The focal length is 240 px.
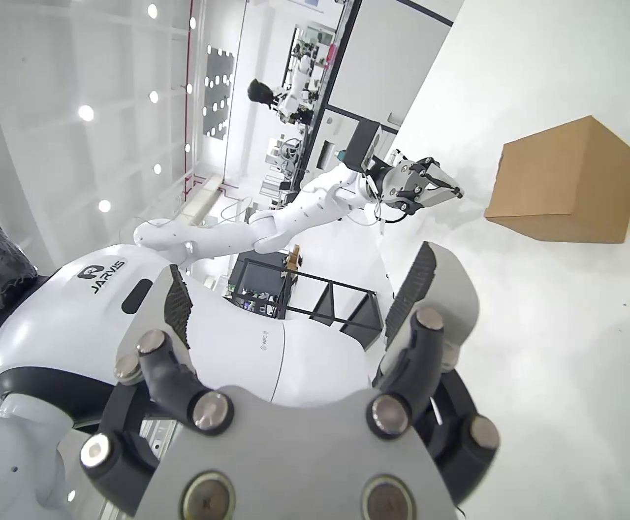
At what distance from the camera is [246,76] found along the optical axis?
5.492 metres

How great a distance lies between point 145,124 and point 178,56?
5.887ft

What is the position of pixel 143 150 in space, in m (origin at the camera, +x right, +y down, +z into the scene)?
(-3.685, -2.315, 5.247)

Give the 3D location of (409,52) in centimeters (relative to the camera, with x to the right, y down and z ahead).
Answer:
(34.4, -65.9, 73.2)

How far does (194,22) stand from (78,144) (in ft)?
12.218

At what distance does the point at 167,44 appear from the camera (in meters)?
4.835

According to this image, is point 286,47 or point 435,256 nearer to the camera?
point 435,256

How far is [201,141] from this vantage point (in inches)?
249.61

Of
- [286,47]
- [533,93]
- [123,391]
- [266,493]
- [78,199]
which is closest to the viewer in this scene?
[266,493]

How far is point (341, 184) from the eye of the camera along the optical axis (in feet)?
1.584

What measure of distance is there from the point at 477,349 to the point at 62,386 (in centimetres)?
53.8

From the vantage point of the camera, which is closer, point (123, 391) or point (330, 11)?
point (123, 391)

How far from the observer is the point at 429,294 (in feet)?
0.269

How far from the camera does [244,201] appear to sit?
6670 mm

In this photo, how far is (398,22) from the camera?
2.260ft

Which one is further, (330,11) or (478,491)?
(330,11)

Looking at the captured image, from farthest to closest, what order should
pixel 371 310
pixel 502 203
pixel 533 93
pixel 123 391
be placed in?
pixel 371 310
pixel 533 93
pixel 502 203
pixel 123 391

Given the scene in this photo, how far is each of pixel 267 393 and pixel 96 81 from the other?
6161mm

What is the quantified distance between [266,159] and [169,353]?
684.0 centimetres

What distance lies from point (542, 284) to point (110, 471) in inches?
13.85

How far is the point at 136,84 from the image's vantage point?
15.130 feet

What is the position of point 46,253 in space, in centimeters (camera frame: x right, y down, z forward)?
(-500.8, 3.0, 428.4)

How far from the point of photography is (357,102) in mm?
841
